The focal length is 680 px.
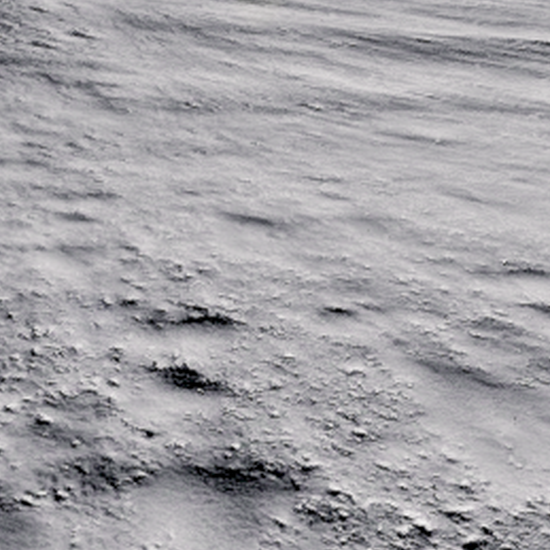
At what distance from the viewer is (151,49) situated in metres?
24.7

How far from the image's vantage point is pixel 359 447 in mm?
5323

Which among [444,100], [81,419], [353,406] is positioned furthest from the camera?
[444,100]

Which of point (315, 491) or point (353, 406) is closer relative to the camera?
point (315, 491)

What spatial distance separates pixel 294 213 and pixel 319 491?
5661mm

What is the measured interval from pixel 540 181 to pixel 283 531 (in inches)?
405

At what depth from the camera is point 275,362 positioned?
625 centimetres

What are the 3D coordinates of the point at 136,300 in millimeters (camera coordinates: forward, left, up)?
(7061, 1442, -228)

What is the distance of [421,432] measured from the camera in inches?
219

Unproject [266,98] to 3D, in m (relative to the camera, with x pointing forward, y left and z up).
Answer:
(19.14, 0.26, 5.12)

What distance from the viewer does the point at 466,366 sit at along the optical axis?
653cm

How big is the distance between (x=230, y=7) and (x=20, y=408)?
201 feet

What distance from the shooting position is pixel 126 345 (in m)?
6.25

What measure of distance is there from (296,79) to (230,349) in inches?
712

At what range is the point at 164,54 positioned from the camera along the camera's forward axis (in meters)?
24.2

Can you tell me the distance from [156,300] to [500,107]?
59.9 ft

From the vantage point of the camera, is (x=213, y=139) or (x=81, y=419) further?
(x=213, y=139)

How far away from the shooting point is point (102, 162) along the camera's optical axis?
1182cm

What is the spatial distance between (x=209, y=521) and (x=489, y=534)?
1.70 meters

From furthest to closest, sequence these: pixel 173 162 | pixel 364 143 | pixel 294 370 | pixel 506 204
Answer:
1. pixel 364 143
2. pixel 173 162
3. pixel 506 204
4. pixel 294 370

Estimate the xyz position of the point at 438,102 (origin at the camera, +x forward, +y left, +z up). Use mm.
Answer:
(21698, -5115, 5551)

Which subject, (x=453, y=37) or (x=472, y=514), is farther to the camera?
(x=453, y=37)

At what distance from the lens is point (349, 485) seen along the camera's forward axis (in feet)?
16.2
